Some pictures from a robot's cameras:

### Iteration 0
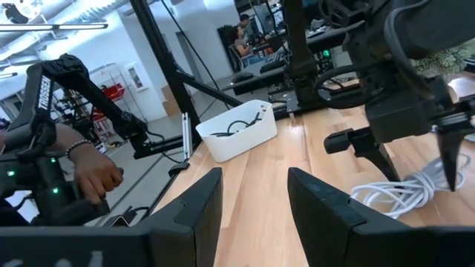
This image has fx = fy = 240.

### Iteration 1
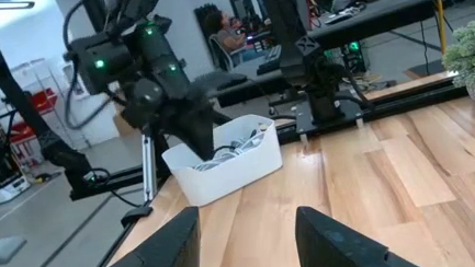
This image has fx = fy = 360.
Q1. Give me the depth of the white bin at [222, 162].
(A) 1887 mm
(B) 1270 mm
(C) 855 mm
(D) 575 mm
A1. D

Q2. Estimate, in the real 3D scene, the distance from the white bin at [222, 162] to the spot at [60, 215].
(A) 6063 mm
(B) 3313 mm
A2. B

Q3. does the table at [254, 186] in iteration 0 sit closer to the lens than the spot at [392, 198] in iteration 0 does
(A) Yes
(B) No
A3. B

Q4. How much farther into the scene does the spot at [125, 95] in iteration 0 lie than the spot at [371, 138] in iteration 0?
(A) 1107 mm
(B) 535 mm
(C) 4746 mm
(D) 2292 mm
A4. C

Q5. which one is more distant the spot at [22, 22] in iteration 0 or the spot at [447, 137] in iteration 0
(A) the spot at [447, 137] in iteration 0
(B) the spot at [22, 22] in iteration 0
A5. B

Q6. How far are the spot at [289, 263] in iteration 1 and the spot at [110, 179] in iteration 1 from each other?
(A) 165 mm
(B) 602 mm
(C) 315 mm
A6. B

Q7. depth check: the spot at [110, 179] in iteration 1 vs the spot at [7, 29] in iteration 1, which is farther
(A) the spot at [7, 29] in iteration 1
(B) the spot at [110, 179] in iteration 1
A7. A

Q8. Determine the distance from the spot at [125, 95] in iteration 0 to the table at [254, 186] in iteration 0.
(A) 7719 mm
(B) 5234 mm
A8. B

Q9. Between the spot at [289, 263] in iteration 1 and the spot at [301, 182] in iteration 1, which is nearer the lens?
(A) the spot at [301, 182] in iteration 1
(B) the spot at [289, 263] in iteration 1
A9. B

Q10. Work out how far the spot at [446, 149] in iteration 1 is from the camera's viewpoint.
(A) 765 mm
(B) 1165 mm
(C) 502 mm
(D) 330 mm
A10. C

